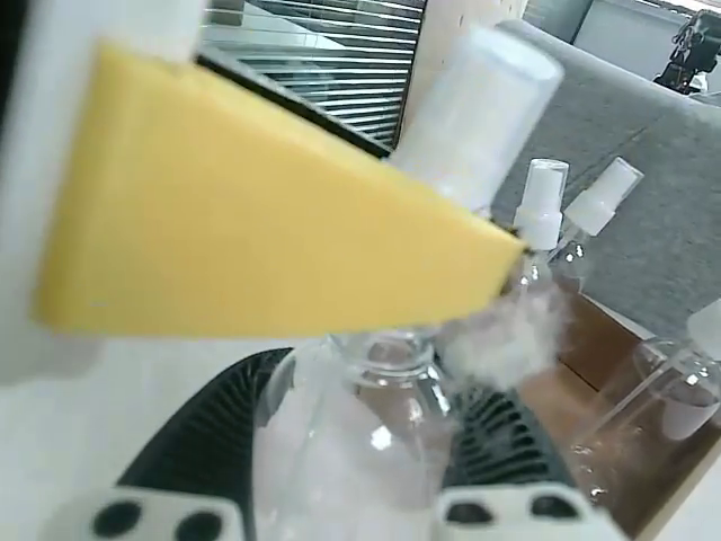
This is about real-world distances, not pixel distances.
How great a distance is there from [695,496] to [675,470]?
3.82 inches

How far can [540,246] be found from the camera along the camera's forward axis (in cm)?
24.6

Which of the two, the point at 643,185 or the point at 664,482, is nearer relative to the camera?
the point at 664,482

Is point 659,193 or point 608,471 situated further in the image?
point 659,193

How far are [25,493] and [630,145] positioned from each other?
0.41 metres

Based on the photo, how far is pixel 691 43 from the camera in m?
0.84

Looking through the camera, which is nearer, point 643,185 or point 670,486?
point 670,486

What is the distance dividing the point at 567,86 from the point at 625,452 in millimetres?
283

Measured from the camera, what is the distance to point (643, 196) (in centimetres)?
37.5

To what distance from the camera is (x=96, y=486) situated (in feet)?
0.69

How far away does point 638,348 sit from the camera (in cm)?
23.7

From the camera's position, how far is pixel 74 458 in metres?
0.22

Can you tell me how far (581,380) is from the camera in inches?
13.69

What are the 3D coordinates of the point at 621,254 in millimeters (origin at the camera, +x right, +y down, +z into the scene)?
(198, -13, 403)

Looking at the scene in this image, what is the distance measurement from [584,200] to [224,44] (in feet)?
2.77

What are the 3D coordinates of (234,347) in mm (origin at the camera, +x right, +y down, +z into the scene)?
(-79, 45, 296)

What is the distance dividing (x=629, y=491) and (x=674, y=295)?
192 mm

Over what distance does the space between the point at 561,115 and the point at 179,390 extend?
13.57 inches

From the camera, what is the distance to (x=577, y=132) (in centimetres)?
40.1

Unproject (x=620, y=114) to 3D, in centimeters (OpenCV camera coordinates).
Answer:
(18.3, -11.5, 37.4)

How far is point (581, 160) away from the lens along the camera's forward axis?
1.319 ft
